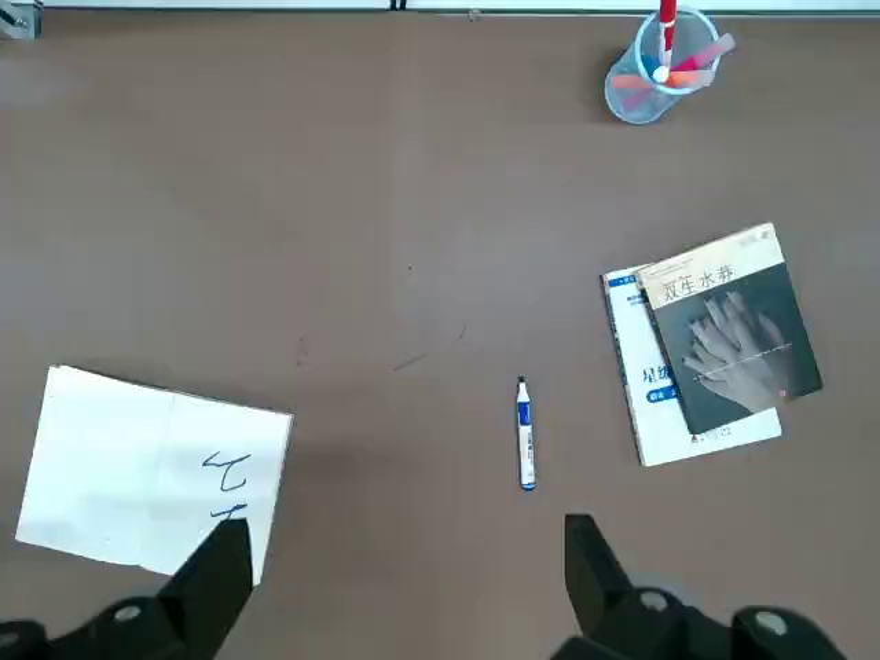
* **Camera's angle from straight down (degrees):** 2
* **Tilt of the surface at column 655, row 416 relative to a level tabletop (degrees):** 2
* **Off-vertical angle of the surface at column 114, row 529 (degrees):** 89
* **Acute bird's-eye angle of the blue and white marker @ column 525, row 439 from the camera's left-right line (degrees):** 88
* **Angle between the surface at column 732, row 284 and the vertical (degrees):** 87
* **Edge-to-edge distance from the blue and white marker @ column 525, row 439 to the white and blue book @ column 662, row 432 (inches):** 4
